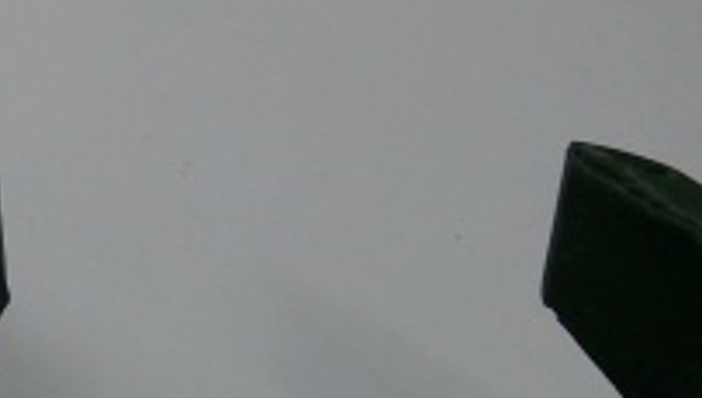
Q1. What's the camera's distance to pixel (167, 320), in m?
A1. Somewhere near 0.158 m.

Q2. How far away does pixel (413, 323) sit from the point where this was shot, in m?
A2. Looks like 0.181 m.

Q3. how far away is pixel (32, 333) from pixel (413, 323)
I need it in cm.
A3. It comes to 8.6 cm.

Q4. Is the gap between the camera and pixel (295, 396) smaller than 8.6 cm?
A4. No

